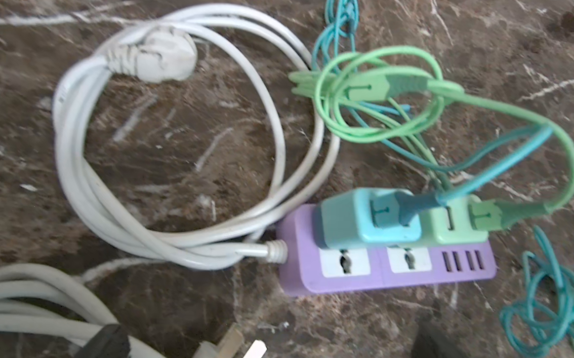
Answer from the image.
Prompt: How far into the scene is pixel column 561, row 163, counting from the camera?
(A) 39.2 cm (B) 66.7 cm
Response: A

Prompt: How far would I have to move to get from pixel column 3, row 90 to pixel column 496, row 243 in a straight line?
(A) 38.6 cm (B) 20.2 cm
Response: A

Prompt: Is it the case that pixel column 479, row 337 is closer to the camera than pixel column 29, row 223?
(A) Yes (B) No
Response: B

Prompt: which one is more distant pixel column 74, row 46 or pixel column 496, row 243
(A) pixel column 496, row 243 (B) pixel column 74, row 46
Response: A

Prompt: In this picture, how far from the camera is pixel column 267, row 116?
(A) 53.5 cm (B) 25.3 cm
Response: B

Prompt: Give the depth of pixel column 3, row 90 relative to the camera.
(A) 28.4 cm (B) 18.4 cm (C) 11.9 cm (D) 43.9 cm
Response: B

